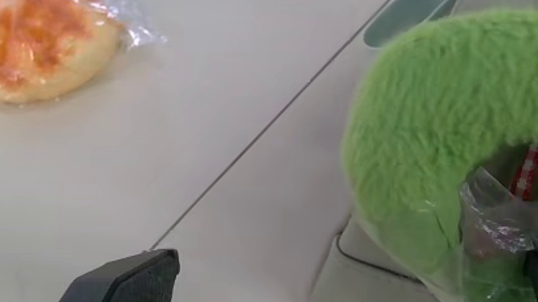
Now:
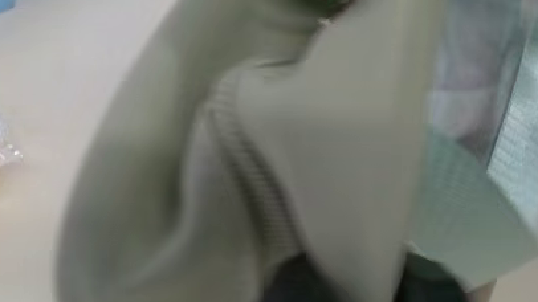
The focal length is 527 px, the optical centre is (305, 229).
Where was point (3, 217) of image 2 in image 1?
[122, 94]
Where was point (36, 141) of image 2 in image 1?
[173, 41]
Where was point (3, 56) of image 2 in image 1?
out of view
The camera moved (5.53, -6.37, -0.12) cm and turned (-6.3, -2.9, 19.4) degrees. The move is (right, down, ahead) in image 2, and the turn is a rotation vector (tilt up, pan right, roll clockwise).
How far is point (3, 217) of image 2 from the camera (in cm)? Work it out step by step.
In image 1: (122, 94)
Lens distortion: small
Corrected for the turn = (122, 94) rotated by (6.3, 2.9, -19.4) degrees = (102, 100)
Parallax in y = 100 - 217 = -117 px
Pixels from centre = 100 - 229 = -129 px
Depth = (focal length * move down - pixels from centre * move ahead) / parallax = (527 * (-6.37) - (-129) * (-0.12)) / (-117) = (-3356.99 - 15.48) / (-117) = -3372.47 / (-117) = 28.8 cm
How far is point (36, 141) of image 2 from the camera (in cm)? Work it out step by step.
In image 1: (173, 41)
Lens distortion: small
Corrected for the turn = (173, 41) rotated by (6.3, 2.9, -19.4) degrees = (130, 30)
Parallax in y = 30 - 141 = -111 px
Pixels from centre = 30 - 229 = -199 px
Depth = (focal length * move down - pixels from centre * move ahead) / parallax = (527 * (-6.37) - (-199) * (-0.12)) / (-111) = (-3356.99 - 23.88) / (-111) = -3380.87 / (-111) = 30.5 cm
